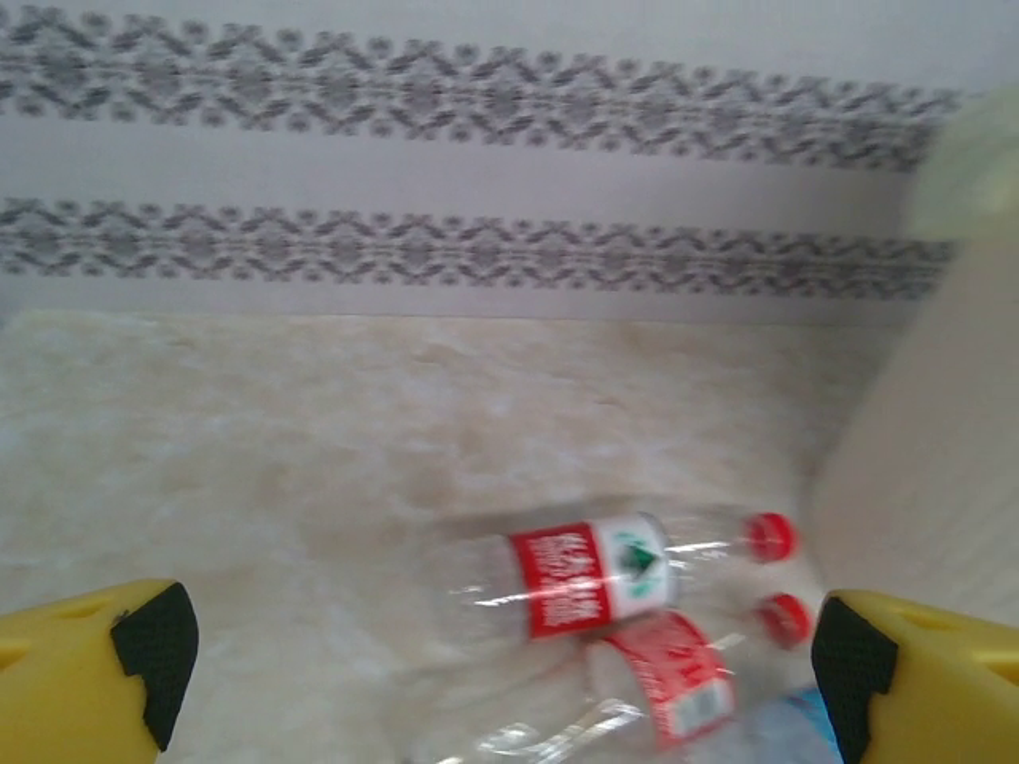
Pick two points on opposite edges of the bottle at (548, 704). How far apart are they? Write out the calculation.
Real size ≈ 21.9 cm
Opposite edges: (412, 724), (775, 671)
Size in the image = √((775 − 412)² + (724 − 671)²) = 367 px
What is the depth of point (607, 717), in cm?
32.9
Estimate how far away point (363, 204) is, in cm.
50.8
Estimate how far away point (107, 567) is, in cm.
37.9
